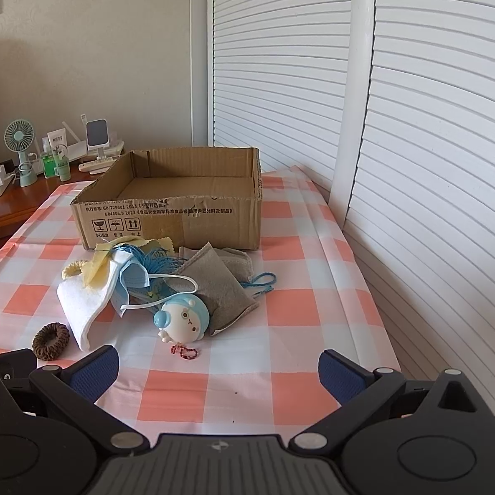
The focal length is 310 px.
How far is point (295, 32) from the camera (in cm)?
48.9
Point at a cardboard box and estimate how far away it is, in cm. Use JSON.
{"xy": [196, 198], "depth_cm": 35.4}
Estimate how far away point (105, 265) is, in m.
0.298
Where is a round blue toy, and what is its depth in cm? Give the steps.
Position in the image: (182, 318)
Edges: (158, 327), (207, 309)
Span in pixels = sqrt((207 - 158)**2 + (327 - 309)**2) = 52 px
Physical span ~ 4.7 cm
Distance = focal length * physical span / span in pixels = 310 * 4.7 / 52 = 28.0 cm
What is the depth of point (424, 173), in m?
0.325
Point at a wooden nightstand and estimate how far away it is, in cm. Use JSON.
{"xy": [8, 211], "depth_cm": 66.0}
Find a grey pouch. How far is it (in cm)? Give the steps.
Position in the image: (226, 301)
Edges: (187, 261), (235, 321)
Span in pixels = sqrt((235 - 187)**2 + (321 - 261)**2) = 77 px
Physical span ~ 7.7 cm
Distance = focal length * physical span / span in pixels = 310 * 7.7 / 77 = 31.0 cm
